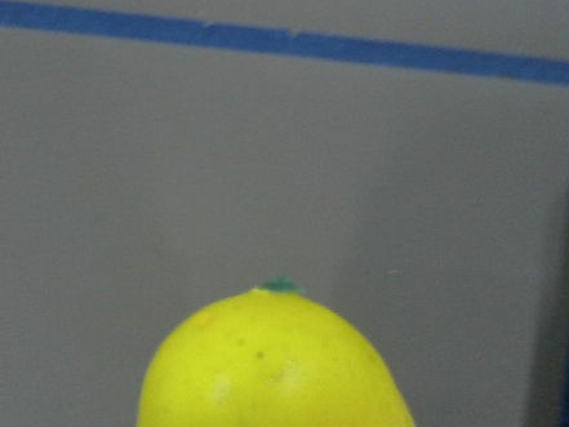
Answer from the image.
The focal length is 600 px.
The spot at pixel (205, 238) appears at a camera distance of 22.1 cm.
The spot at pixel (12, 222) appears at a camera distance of 21.1 cm.
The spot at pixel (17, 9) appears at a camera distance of 21.1 cm.
